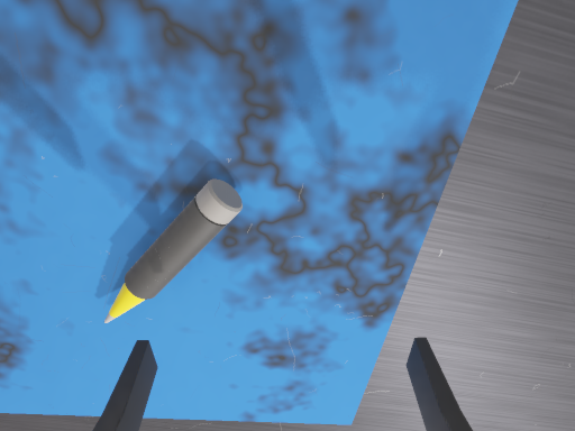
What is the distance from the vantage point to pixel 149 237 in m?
0.16

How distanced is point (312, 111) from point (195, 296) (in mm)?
107

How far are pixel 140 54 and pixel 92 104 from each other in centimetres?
2.6

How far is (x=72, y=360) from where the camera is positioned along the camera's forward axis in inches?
8.23

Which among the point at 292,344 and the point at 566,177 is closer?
the point at 566,177

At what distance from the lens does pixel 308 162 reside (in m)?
0.14

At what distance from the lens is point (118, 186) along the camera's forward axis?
14.8 centimetres

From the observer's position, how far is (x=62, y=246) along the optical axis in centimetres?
16.4

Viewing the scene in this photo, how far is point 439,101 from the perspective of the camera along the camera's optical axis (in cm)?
13.2

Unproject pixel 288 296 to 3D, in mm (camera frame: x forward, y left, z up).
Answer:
(185, 0, -41)

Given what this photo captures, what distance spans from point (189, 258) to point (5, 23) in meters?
0.10

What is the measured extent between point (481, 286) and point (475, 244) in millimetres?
29

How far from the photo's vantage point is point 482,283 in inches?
7.25

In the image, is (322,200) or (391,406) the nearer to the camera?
(322,200)

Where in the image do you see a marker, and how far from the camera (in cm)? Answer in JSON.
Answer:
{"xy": [178, 245], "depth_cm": 14.5}

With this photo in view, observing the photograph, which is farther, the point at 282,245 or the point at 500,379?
the point at 500,379

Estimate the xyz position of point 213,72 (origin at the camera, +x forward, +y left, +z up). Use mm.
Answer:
(125, 25, 48)

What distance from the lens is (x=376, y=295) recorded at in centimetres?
18.6
